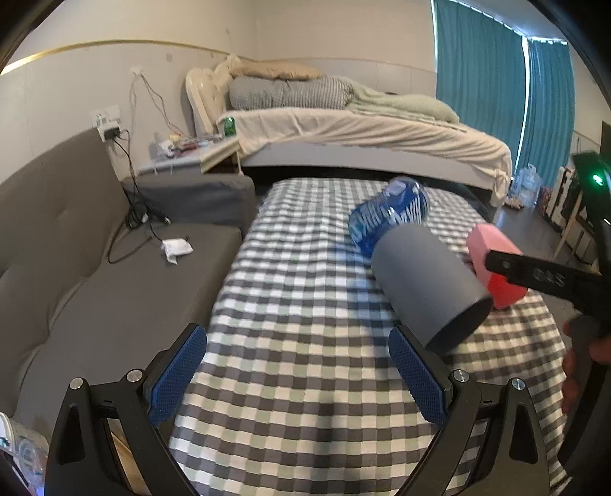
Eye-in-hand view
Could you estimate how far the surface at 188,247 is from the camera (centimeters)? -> 60.6 cm
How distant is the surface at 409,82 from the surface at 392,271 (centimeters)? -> 298.8 cm
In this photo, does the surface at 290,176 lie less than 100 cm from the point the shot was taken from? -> No
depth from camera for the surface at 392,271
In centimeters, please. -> 17.3 cm
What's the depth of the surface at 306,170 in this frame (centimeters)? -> 151.6 cm
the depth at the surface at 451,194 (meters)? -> 0.407 m
